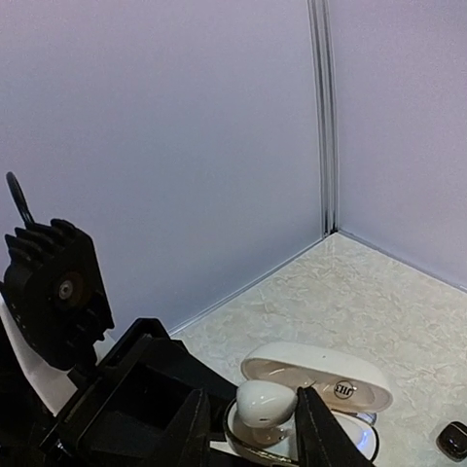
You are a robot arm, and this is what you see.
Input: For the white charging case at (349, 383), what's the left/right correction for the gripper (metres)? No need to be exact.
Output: Around 0.03 metres right.
